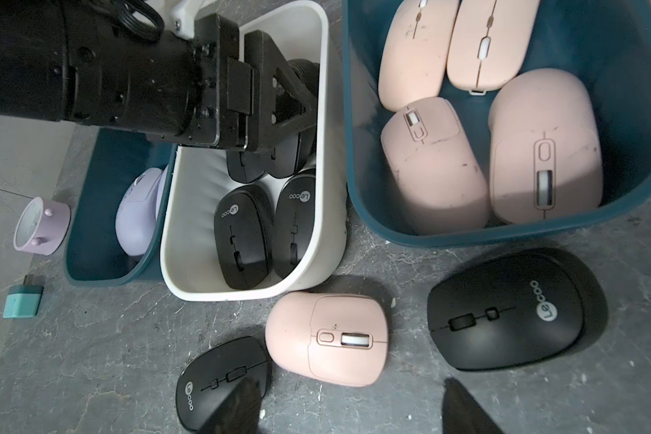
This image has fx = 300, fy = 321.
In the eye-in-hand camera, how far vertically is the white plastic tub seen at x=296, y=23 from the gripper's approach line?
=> up 11.8 cm
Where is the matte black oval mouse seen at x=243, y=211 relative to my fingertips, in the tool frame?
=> left 10.3 cm; down 2.7 cm; forward 18.6 cm
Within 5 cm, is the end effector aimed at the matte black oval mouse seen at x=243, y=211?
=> no
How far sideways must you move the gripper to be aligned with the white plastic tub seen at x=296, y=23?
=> left 5.5 cm
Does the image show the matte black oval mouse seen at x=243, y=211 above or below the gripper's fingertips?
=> above
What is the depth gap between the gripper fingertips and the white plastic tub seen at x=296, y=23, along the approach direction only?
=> 26.0 cm
